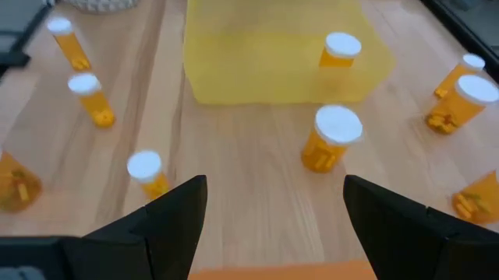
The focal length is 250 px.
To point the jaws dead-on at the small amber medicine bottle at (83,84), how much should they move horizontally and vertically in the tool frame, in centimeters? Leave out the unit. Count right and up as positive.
(-17.6, 2.2)

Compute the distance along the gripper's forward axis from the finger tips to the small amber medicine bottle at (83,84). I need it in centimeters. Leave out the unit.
15.5

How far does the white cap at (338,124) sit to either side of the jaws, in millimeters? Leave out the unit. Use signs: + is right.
71

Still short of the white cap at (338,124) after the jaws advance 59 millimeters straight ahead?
Yes.

